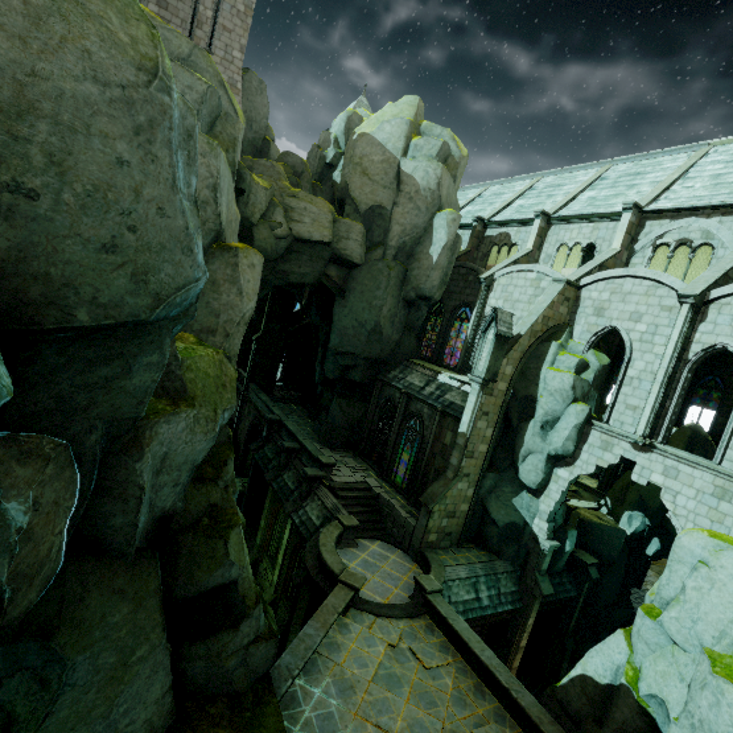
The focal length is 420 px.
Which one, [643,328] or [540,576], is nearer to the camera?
[643,328]

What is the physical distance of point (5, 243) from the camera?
15.0ft

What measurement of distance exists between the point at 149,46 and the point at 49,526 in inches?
254

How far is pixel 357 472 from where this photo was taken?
26.5m

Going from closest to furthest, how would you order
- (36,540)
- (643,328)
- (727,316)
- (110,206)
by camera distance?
(110,206)
(36,540)
(727,316)
(643,328)

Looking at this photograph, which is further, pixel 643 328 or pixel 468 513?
pixel 468 513

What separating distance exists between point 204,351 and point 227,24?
67.8 feet

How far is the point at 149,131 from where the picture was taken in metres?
5.11

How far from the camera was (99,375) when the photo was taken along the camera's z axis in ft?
21.5

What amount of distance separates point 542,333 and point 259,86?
2749 cm

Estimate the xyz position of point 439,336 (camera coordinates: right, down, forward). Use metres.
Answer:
(5.32, -2.16, 30.55)

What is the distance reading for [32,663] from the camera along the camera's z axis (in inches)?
292

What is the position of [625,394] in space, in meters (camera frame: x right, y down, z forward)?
(11.84, 1.29, 18.96)

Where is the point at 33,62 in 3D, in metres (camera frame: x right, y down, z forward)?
(-3.16, -2.88, 4.18)

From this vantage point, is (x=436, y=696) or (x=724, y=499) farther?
(x=724, y=499)

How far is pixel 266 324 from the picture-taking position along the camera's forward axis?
39.2m

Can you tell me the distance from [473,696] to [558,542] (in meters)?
10.5

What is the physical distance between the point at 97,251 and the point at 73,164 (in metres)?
0.97

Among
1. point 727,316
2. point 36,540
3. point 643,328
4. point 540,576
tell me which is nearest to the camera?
point 36,540

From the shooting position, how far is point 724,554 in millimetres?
10853

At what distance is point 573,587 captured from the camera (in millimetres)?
23663

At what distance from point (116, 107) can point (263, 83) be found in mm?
33412

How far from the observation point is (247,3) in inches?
878
